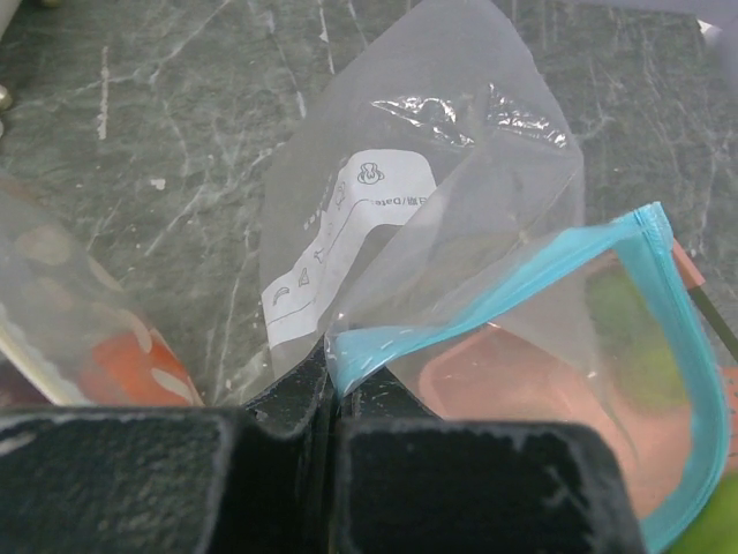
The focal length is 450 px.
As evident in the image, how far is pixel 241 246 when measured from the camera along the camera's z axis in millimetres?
400

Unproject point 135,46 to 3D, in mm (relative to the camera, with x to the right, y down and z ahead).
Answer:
(-228, -229, 438)

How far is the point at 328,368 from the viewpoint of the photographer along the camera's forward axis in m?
0.104

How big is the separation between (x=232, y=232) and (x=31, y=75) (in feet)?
0.759

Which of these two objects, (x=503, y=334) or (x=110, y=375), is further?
(x=503, y=334)

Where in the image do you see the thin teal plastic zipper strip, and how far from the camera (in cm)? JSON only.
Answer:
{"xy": [507, 289], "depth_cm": 8.3}

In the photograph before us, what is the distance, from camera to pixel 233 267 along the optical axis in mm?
392

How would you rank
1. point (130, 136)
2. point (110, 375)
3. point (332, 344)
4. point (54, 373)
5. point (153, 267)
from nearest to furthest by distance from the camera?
point (332, 344)
point (54, 373)
point (110, 375)
point (153, 267)
point (130, 136)

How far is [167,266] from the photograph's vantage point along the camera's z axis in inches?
14.90

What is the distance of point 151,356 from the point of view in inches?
9.89

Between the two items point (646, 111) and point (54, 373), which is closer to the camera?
point (54, 373)

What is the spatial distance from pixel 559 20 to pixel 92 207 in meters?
0.623

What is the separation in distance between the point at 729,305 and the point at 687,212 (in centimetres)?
12.0

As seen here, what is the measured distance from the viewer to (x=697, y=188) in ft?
1.877

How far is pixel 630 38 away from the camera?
0.638 meters

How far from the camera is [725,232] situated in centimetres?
55.8

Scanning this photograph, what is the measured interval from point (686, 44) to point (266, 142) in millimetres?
657

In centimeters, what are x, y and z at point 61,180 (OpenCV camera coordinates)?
(-26.0, -8.5, 38.0)
